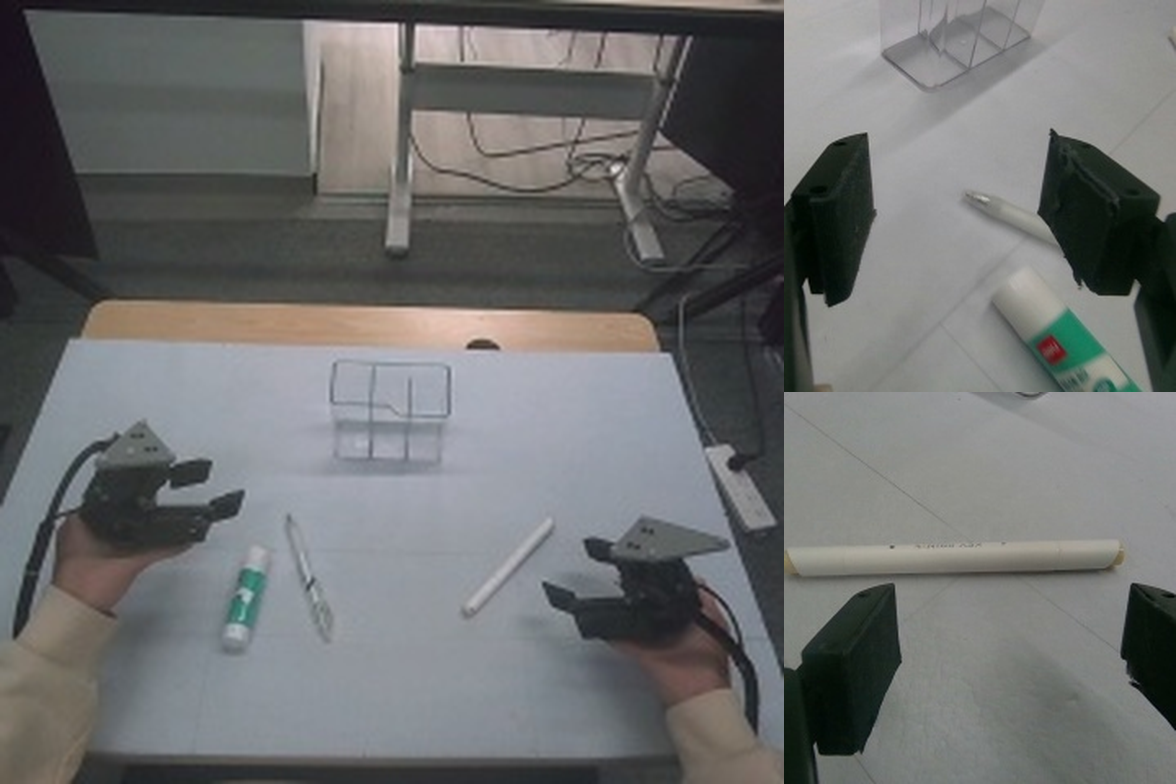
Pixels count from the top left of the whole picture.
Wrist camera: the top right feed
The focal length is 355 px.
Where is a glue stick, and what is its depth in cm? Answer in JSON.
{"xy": [1065, 343], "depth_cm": 14.5}
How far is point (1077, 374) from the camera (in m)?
0.14
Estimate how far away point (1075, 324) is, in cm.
15.1
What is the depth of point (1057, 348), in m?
0.15
